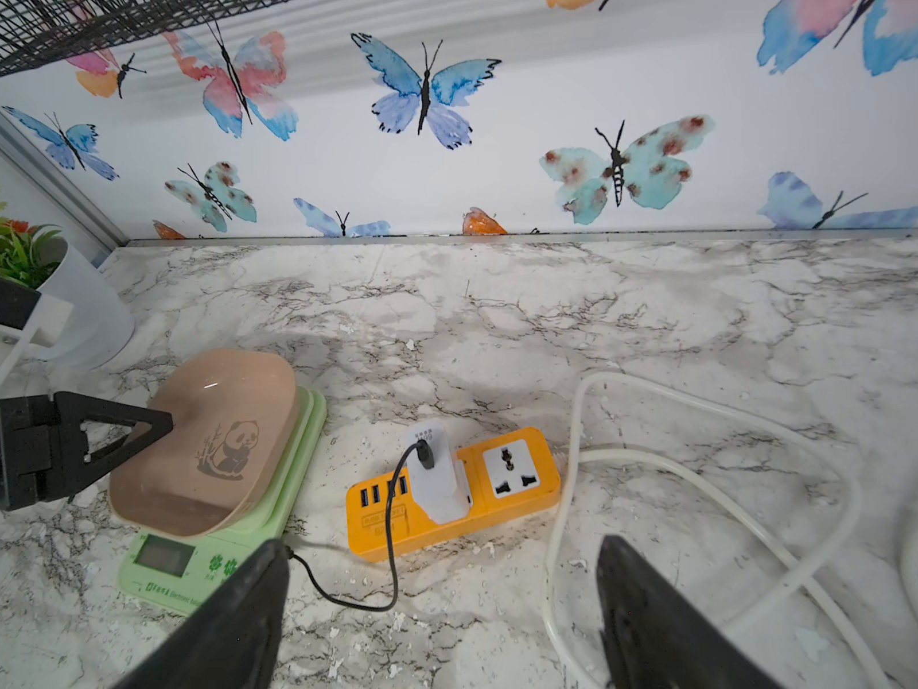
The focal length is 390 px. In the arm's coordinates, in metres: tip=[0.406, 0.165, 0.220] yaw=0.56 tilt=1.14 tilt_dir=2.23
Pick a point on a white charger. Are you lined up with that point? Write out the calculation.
White charger: at (438, 471)
Where the gripper would land if lowered vertically: (497, 630)
Error right in the image ~ -0.024 m
Error up in the image ~ 0.071 m
Image right, in the arm's axes = (cos(yaw), sin(yaw)) = (cos(0.56), sin(0.56)) = (0.847, 0.531)
Image up, in the arm's axes = (-sin(yaw), cos(yaw)) = (-0.531, 0.847)
Move = error right * image right + error up * image up = -0.024 * (0.847, 0.531) + 0.071 * (-0.531, 0.847) = (-0.058, 0.047) m
New position = tip + move = (0.406, 0.165) + (-0.058, 0.047) = (0.348, 0.212) m
Length of the move = sqrt((-0.058)**2 + 0.047**2) = 0.075 m
Lined up (within 0.02 m)? 0.075 >= 0.02, so no
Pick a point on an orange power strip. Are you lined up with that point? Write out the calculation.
Orange power strip: at (478, 487)
Where the gripper would land if lowered vertically: (497, 630)
Error right in the image ~ -0.003 m
Error up in the image ~ 0.078 m
Image right, in the arm's axes = (cos(yaw), sin(yaw)) = (cos(0.56), sin(0.56)) = (0.847, 0.531)
Image up, in the arm's axes = (-sin(yaw), cos(yaw)) = (-0.531, 0.847)
Move = error right * image right + error up * image up = -0.003 * (0.847, 0.531) + 0.078 * (-0.531, 0.847) = (-0.044, 0.064) m
New position = tip + move = (0.406, 0.165) + (-0.044, 0.064) = (0.362, 0.229) m
Length of the move = sqrt((-0.044)**2 + 0.064**2) = 0.078 m
Lined up (within 0.02 m)? 0.078 >= 0.02, so no
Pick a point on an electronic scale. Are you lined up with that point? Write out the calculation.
Electronic scale: at (211, 560)
Where the gripper would land if lowered vertically: (497, 630)
Error right in the image ~ -0.234 m
Error up in the image ~ 0.046 m
Image right, in the arm's axes = (cos(yaw), sin(yaw)) = (cos(0.56), sin(0.56)) = (0.847, 0.531)
Image up, in the arm's axes = (-sin(yaw), cos(yaw)) = (-0.531, 0.847)
Move = error right * image right + error up * image up = -0.234 * (0.847, 0.531) + 0.046 * (-0.531, 0.847) = (-0.223, -0.085) m
New position = tip + move = (0.406, 0.165) + (-0.223, -0.085) = (0.183, 0.080) m
Length of the move = sqrt((-0.223)**2 + (-0.085)**2) = 0.239 m
Lined up (within 0.02 m)? 0.239 >= 0.02, so no
